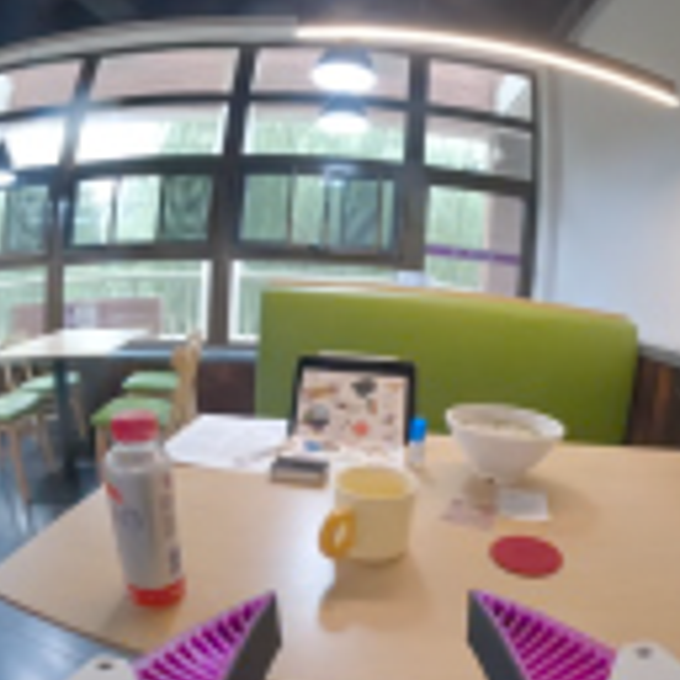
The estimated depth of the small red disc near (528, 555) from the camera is 46.2 cm.
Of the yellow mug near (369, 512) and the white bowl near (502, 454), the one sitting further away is the white bowl.
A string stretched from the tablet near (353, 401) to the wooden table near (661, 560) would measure 63.2 cm.
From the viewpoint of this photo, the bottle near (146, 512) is 33.6 cm away.
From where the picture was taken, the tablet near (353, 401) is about 91.4 cm away.
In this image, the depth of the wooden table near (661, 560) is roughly 42.0 cm.
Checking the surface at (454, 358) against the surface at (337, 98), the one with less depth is the surface at (454, 358).
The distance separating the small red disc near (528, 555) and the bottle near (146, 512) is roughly 41.3 cm.
